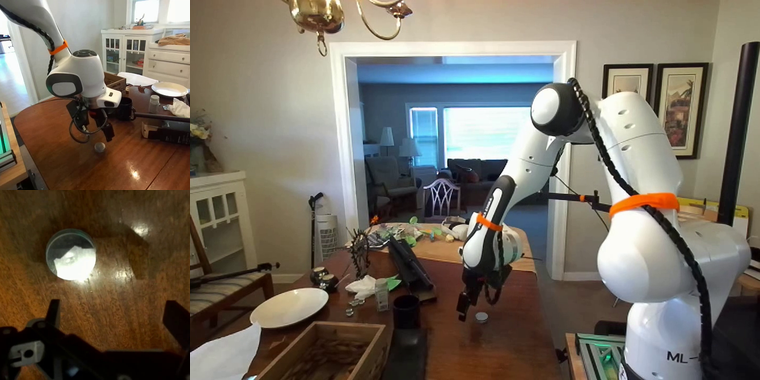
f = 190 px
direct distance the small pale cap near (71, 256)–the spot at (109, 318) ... 8.9 centimetres.
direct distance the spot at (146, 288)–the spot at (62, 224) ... 10.2 centimetres.
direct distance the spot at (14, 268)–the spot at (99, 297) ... 8.7 centimetres.
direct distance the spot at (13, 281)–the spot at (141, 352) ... 13.1 centimetres.
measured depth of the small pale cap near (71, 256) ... 15.4 centimetres.
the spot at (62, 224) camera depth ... 15.7 centimetres.
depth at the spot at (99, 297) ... 19.7 centimetres.
